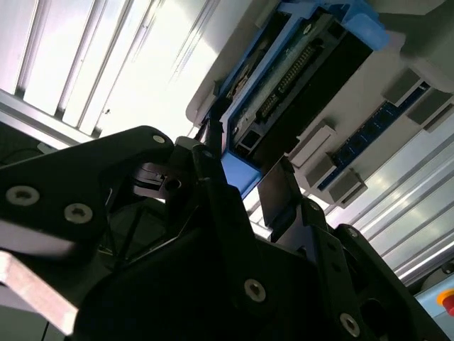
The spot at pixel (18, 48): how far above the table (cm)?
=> 0.0 centimetres.
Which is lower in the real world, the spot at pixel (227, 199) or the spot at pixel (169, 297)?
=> The spot at pixel (227, 199).
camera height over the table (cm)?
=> 27.3 centimetres.
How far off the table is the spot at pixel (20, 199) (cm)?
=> 22.3 centimetres.
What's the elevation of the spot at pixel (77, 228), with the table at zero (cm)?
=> 22.6 centimetres.
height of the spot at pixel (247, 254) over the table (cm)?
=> 22.1 centimetres.
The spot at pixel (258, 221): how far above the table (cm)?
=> 0.0 centimetres.
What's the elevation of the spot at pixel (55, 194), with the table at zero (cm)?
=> 21.8 centimetres.
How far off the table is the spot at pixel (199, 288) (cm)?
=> 23.0 centimetres.
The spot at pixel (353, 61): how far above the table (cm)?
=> 15.9 centimetres.
